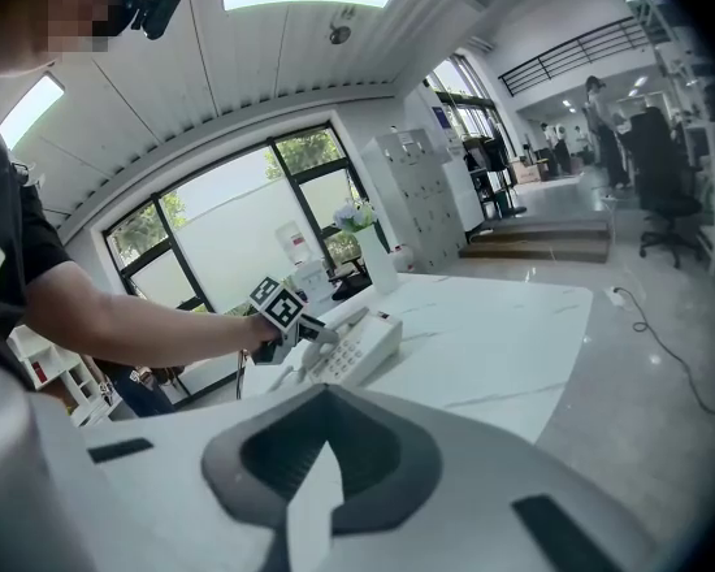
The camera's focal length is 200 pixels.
Question: Is the point at [476, 256] out past 2 m from the camera? Write 1 for yes and 0 for no.
Answer: 1

Question: Find the real distance, not the image one, between the phone at [360, 341] and the point at [411, 137].
Answer: The distance is about 2.80 m.

Question: What's the depth to the phone at [360, 341]?
Answer: That's 0.38 m.

Question: From where this photo was taken, how far away is the point at [159, 243]?
Answer: The point at [159, 243] sits about 1.71 m away.

